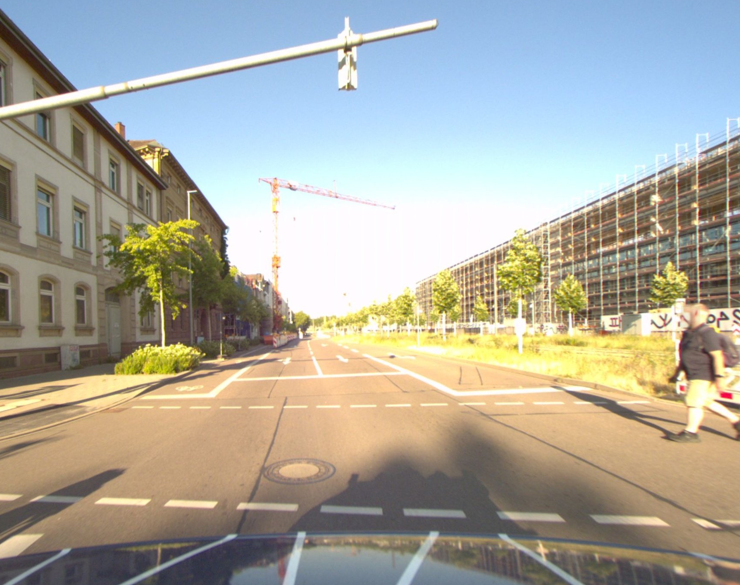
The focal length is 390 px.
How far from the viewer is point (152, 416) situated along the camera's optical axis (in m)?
7.39

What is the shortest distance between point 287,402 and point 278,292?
179 ft

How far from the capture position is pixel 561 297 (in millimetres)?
40656

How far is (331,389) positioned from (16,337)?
11536mm

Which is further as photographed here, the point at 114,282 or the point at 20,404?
the point at 114,282

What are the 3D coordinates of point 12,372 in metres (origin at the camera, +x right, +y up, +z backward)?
(-12.48, -2.73, -11.49)

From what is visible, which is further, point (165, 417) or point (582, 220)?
point (582, 220)

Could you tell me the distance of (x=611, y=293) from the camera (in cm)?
6499

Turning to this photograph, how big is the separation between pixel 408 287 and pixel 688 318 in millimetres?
28755

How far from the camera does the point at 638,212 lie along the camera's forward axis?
59.9 metres

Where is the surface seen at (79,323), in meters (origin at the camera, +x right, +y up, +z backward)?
(-13.30, -1.37, -15.84)

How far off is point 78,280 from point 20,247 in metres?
3.60

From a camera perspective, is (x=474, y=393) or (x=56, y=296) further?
(x=56, y=296)

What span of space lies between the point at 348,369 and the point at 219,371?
229 inches

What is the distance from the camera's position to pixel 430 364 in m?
17.0

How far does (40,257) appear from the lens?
13.4m

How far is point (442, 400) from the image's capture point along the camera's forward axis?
9062mm

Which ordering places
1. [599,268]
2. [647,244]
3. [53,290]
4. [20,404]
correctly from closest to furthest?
[20,404], [53,290], [647,244], [599,268]

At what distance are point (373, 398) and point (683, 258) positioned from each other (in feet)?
192

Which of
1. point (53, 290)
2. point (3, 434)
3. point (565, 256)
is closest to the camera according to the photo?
point (3, 434)

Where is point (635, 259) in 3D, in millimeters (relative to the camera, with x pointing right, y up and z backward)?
(34879, 3760, -61463)

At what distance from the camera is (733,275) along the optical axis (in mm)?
47411

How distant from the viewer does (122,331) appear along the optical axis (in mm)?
20469
